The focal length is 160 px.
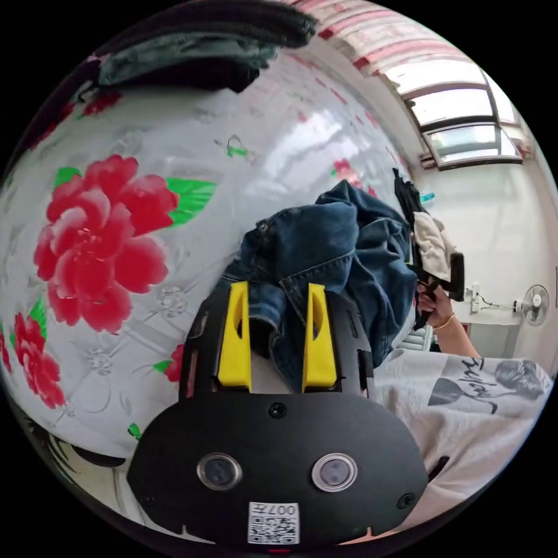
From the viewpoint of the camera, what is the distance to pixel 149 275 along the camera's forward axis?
0.133 metres

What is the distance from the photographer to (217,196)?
0.176 m

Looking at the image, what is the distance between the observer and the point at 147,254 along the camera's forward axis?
132 mm

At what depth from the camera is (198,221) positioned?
0.164m

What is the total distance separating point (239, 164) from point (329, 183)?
0.213 metres

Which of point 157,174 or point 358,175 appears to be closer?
point 157,174

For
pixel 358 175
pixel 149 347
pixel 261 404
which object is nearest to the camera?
pixel 261 404

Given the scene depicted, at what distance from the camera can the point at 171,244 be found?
147 mm

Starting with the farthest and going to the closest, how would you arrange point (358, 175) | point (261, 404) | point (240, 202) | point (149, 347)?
point (358, 175) > point (240, 202) > point (149, 347) > point (261, 404)

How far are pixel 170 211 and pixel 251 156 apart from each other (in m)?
0.153

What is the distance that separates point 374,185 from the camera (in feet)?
1.617

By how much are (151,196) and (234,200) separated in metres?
0.103

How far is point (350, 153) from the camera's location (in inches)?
16.19

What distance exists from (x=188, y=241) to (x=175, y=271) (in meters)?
0.035

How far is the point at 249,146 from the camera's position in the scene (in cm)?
20.4

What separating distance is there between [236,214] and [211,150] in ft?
0.348

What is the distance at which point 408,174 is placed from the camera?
130.3 centimetres

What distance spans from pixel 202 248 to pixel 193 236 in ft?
0.057

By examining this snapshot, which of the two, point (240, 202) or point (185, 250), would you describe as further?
point (240, 202)

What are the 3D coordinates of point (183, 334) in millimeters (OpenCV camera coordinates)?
(-105, 54, 152)

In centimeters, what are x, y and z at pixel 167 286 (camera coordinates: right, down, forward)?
(-11.7, 0.3, 14.5)

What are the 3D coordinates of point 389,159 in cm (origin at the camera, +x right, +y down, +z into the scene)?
(78.1, -89.1, 80.7)

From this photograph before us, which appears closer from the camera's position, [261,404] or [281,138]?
[261,404]
